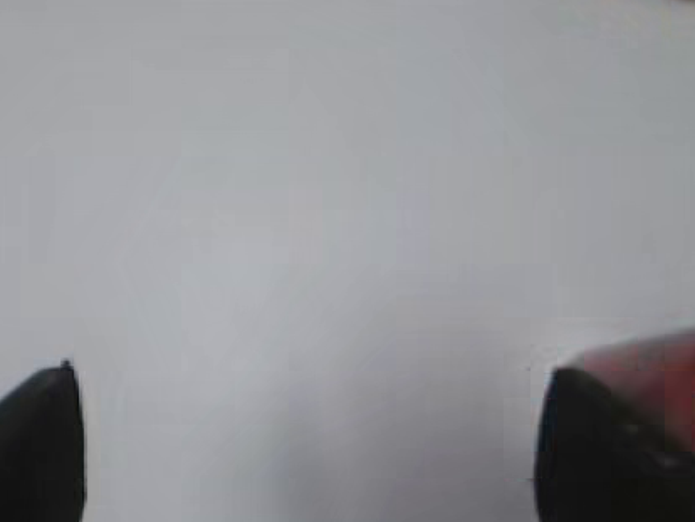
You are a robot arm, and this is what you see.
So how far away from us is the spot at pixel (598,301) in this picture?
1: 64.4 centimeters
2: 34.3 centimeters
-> 2
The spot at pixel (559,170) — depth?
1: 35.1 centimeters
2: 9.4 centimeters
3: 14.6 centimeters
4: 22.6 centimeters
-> 1
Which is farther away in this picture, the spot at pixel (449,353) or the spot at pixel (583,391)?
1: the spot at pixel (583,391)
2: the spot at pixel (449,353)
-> 2
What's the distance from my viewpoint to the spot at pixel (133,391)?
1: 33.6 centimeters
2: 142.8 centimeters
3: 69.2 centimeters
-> 1
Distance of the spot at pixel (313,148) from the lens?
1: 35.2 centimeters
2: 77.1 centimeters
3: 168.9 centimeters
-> 1
